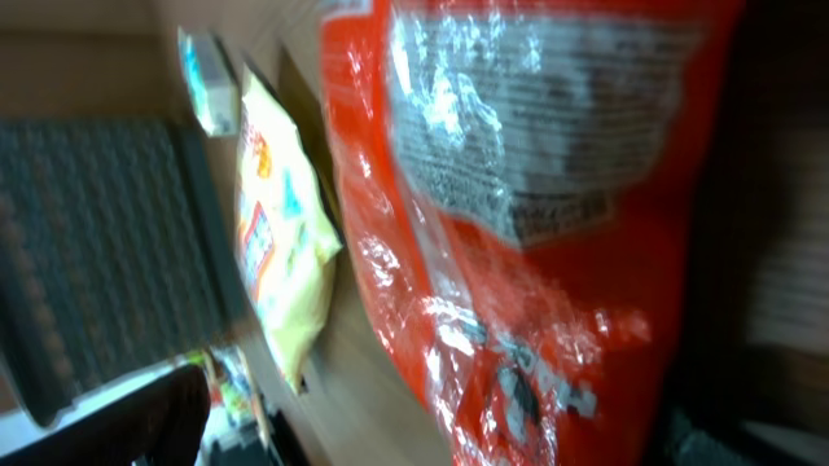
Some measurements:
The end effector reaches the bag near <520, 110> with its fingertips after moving 1.5 centimetres right, 6.2 centimetres up and 1.2 centimetres back.
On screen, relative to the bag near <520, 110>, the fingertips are lower.
